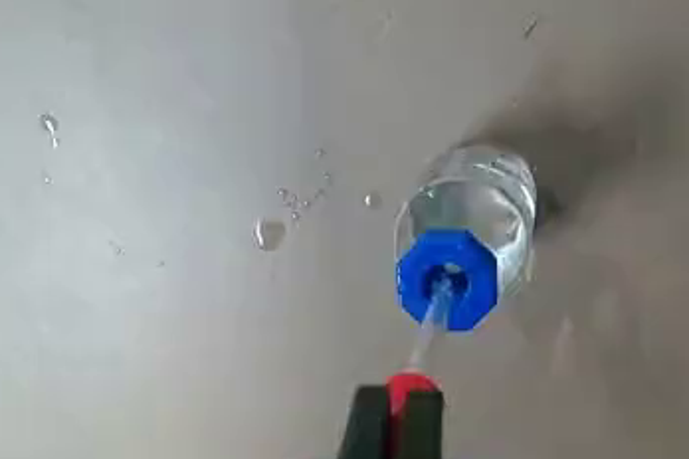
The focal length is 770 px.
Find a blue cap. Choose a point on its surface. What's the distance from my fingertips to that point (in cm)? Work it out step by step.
Where the fingertips would meet: at (401, 426), depth ≈ 15.6 cm
Blue cap: at (438, 254), depth ≈ 26.2 cm
Ahead = object depth - fingertip depth = 26.2 - 15.6 = 10.6 cm
Right of the fingertips ≈ 0.7 cm
Down from the fingertips ≈ -2.2 cm
Total distance = sqrt(ahead^2 + right^2 + down^2) = sqrt(10.6^2 + 0.7^2 + (-2.2)^2) = 10.8 cm
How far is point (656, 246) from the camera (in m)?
0.360
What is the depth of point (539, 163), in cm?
35.8
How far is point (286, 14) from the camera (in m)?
0.357
